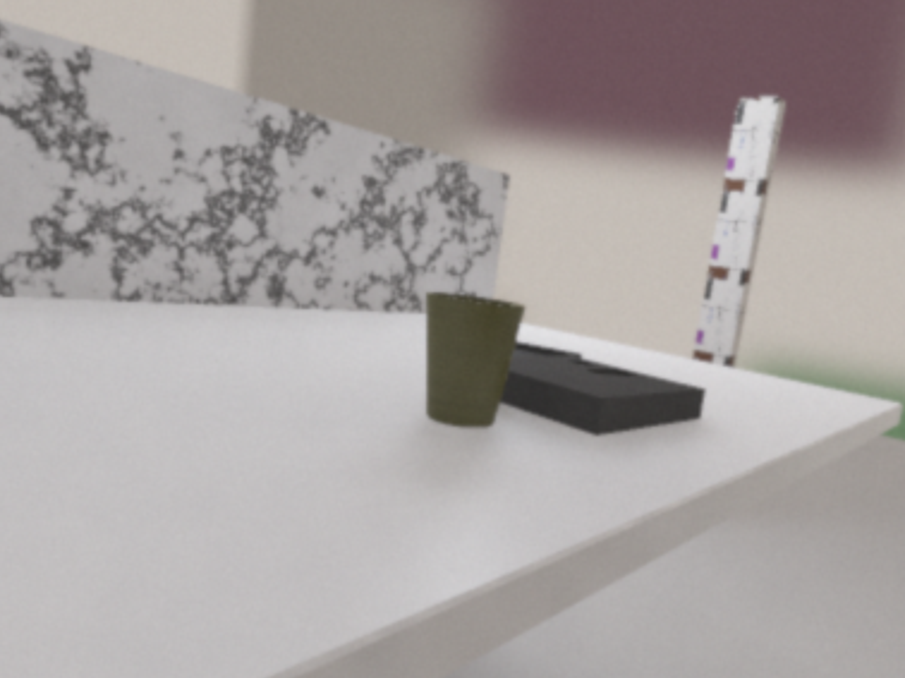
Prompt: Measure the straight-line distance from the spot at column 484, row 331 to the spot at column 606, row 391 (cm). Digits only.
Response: 12.2

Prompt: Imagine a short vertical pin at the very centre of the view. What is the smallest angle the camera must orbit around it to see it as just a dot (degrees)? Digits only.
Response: 83

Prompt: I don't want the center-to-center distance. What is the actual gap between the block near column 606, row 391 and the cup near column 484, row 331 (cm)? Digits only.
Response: 4.2

